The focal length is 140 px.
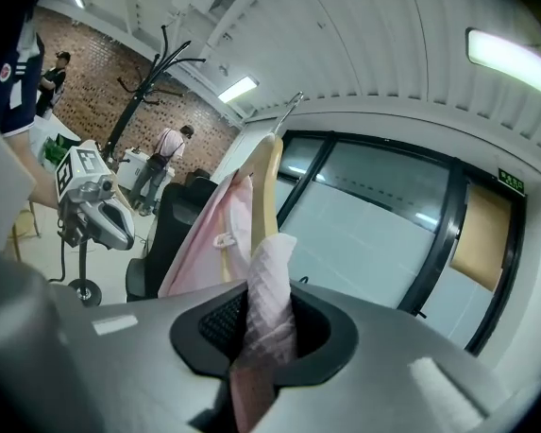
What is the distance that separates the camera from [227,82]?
2.050 metres

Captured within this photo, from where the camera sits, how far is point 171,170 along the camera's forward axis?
2.388 metres

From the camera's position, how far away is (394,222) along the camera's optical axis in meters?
1.105

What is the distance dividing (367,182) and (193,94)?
3567 millimetres

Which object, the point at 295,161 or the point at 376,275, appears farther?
the point at 295,161

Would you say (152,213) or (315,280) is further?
(152,213)

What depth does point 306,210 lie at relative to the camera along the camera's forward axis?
5.769 ft

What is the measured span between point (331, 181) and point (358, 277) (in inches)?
45.50

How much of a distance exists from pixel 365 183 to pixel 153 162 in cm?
284.1

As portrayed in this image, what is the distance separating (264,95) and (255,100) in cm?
37.9

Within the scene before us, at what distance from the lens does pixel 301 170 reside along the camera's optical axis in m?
2.064

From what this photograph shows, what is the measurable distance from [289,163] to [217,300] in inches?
96.09

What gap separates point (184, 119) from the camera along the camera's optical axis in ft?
7.704

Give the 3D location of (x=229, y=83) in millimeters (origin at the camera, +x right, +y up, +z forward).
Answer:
(-776, 2528, 2046)

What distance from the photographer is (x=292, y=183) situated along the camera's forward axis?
200.9 cm

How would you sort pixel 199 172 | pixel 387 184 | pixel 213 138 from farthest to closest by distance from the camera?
1. pixel 213 138
2. pixel 199 172
3. pixel 387 184

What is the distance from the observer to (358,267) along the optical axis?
119.9 centimetres

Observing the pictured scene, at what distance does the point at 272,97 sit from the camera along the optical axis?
6.839 feet

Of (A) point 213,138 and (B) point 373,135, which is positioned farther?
(A) point 213,138

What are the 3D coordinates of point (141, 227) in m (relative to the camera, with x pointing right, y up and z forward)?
(-1.923, -0.174, 1.683)

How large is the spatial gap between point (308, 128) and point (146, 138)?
121.40 inches

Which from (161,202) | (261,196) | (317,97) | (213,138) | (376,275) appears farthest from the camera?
(213,138)

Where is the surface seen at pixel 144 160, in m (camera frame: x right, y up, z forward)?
(-2.208, 0.974, 1.907)
